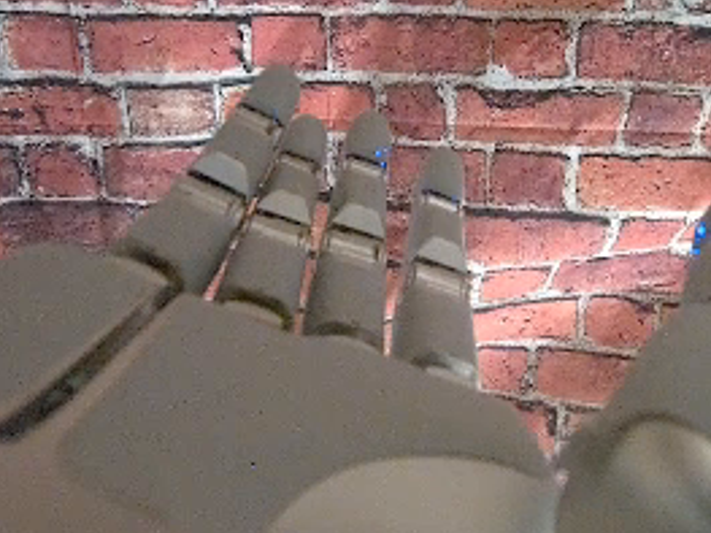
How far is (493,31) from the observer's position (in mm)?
655

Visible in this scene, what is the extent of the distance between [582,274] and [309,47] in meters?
0.432

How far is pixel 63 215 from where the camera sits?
0.768 meters

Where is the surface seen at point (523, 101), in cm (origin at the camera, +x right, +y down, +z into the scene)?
(19.4, -17.6, 66.1)

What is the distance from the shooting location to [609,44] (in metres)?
0.637

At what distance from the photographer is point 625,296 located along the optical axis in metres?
0.774

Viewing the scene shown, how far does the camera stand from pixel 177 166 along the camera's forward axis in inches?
28.90

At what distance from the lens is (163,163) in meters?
0.734

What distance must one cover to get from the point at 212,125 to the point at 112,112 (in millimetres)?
115

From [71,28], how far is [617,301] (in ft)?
2.406

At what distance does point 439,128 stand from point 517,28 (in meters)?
0.137

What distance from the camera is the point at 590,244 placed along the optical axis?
2.279 feet

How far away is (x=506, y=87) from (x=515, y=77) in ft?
0.047

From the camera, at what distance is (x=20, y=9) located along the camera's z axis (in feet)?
2.211

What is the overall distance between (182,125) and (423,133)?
0.936ft

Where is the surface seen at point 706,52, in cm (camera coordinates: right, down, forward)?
(39.7, -22.3, 63.1)

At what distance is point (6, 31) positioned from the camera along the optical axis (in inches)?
26.88

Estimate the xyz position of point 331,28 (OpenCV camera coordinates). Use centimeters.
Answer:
(-2.6, -26.0, 68.7)
